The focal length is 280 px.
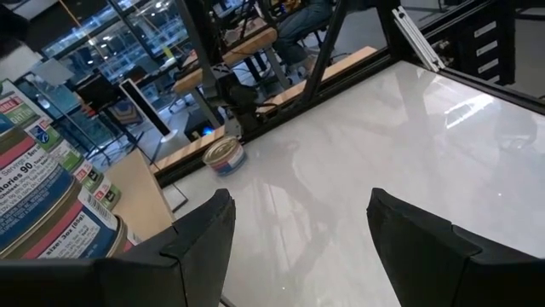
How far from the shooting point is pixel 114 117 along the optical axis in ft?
13.363

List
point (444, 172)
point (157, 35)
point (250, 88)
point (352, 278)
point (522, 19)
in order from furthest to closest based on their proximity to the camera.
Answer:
point (157, 35), point (522, 19), point (250, 88), point (444, 172), point (352, 278)

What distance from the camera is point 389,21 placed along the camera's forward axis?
567 mm

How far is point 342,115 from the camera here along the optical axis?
0.546 m

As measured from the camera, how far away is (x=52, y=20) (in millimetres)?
3653

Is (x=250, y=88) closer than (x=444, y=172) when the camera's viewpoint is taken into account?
No

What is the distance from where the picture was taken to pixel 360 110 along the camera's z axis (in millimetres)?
529

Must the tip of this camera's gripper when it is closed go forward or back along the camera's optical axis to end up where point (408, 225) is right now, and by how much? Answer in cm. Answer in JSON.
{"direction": "back", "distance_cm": 3.3}

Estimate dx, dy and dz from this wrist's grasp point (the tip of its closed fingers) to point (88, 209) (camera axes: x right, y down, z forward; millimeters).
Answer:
(-121, 12, 53)

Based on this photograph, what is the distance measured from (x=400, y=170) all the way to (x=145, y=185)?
0.333 metres

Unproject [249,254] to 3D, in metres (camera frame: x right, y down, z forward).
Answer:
(-0.035, 0.135, 0.379)

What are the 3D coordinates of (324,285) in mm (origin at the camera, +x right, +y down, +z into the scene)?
(52, 138, 295)

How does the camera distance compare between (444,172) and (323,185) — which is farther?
(323,185)

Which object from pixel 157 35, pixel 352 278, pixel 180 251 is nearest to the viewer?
pixel 180 251

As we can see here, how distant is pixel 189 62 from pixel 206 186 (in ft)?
5.785

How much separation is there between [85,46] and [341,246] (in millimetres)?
4671

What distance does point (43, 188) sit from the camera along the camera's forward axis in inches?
5.62

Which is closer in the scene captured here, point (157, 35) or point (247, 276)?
point (247, 276)

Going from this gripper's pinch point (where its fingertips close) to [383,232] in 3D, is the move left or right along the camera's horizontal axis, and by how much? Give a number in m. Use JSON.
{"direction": "right", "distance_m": 0.026}

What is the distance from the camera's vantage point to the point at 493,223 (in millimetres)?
262

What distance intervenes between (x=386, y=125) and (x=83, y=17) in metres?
4.622

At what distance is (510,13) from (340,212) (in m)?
0.588

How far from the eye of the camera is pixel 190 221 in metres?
0.077

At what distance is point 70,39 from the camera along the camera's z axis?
372.5 centimetres

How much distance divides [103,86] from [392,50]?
13.105 ft

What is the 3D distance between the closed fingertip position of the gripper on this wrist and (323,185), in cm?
31.4

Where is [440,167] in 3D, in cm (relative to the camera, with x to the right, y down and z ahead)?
(20.5, 1.4, 34.0)
